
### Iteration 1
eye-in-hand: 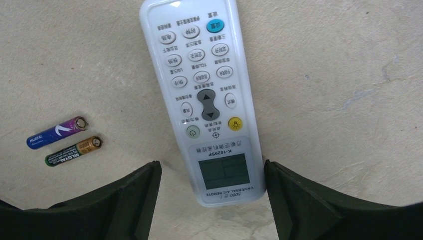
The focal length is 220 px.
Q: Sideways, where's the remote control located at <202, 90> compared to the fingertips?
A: 0.5 cm left.

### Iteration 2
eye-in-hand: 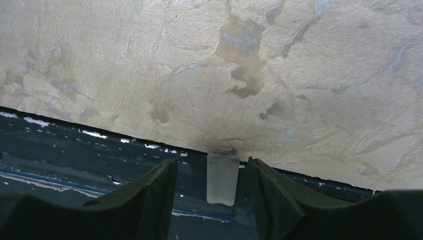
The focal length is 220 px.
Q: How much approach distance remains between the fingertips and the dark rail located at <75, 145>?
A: 2.3 cm.
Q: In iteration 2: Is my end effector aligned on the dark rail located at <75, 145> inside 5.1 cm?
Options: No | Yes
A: No

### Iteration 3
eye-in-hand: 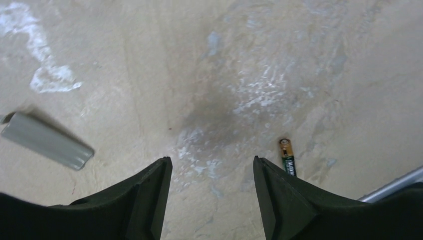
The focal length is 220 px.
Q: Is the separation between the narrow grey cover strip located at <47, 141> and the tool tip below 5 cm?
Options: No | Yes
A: No

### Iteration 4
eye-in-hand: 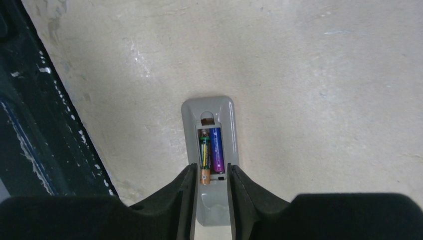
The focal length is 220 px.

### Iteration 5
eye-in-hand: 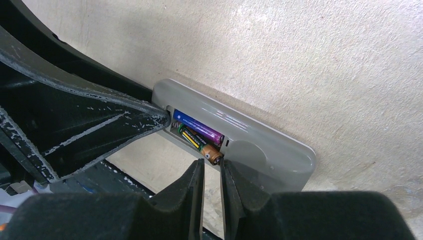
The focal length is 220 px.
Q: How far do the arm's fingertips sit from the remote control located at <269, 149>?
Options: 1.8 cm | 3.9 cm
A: 3.9 cm

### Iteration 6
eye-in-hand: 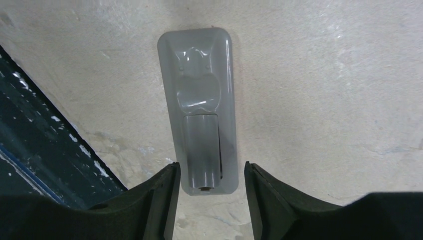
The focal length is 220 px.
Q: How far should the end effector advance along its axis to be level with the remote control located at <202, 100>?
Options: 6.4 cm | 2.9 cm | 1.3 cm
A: 2.9 cm
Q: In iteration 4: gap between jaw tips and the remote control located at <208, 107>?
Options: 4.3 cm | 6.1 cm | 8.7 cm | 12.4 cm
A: 6.1 cm
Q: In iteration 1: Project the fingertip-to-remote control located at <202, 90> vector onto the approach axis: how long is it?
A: 1.1 cm.
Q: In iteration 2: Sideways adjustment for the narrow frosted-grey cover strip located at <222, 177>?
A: 0.7 cm right.
